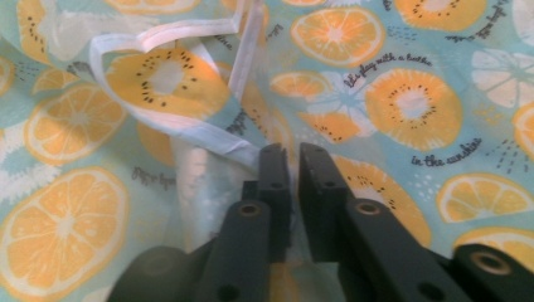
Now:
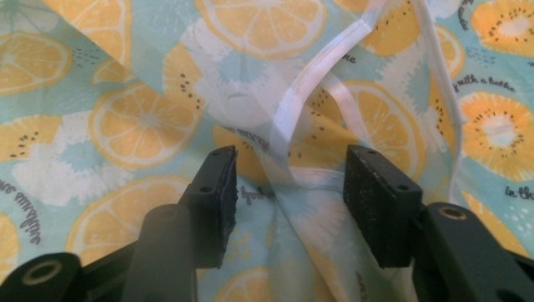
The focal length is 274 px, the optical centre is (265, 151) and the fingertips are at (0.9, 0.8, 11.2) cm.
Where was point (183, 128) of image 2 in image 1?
[110, 124]
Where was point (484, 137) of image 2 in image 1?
[397, 111]
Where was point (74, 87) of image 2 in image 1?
[17, 100]
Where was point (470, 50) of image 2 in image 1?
[391, 30]
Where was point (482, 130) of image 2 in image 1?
[396, 104]
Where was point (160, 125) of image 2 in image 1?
[89, 122]
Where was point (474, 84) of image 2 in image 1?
[392, 62]
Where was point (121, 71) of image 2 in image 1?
[59, 78]
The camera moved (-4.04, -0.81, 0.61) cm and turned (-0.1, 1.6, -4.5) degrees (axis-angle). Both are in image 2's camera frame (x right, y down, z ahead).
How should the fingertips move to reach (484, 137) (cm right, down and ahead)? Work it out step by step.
Same point in image 1: (397, 111)
Lens distortion: small
Corrected for the turn = (397, 111) rotated by (0.1, -1.6, 4.5) degrees = (390, 121)
Shift in x = 390 − 484 = -94 px
Pixels from centre = 390 − 265 = 125 px
Depth = (focal length × move right − pixels from centre × move ahead) / shift = (274 × (-4.04) − 125 × 0.61) / (-94) = (-1106.96 − 76.25) / (-94) = -1183.21 / (-94) = 12.6 cm
Right of the camera = (x − centre x) × depth / focal length = (484 − 265) × 12.6 / 274 = 10.1 cm
Down from the camera = (y − centre y) × depth / focal length = (137 − 151) × 12.6 / 274 = -0.6 cm
From the fingertips = (right, down, depth) − fingertips = (10.1, -0.6, 12.6) − (0.9, 0.8, 11.2) = (9.2, -1.4, 1.4) cm
Between the fingers? no
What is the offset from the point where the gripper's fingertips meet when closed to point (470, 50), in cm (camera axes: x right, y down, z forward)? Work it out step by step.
Same point in image 1: (391, 30)
Lens distortion: small
Corrected for the turn = (391, 30) rotated by (0.1, -1.6, 4.5) degrees = (391, 41)
Shift in x = 391 − 470 = -79 px
Pixels from centre = 391 − 265 = 126 px
Depth = (focal length × move right − pixels from centre × move ahead) / shift = (274 × (-4.04) − 126 × 0.61) / (-79) = (-1106.96 − 76.86) / (-79) = -1183.82 / (-79) = 15.0 cm
Right of the camera = (x − centre x) × depth / focal length = (470 − 265) × 15.0 / 274 = 11.2 cm
Down from the camera = (y − centre y) × depth / focal length = (50 − 151) × 15.0 / 274 = -5.5 cm
From the fingertips = (right, down, depth) − fingertips = (11.2, -5.5, 15.0) − (0.9, 0.8, 11.2) = (10.3, -6.3, 3.8) cm
Between the fingers? no
